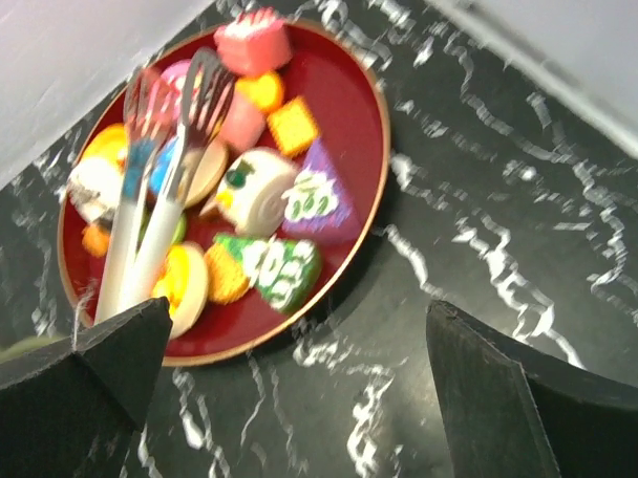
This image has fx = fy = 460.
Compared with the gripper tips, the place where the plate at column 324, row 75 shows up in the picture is higher.
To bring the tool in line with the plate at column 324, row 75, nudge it right.
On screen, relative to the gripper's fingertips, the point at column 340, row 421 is lower.
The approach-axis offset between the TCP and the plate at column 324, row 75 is 28cm.
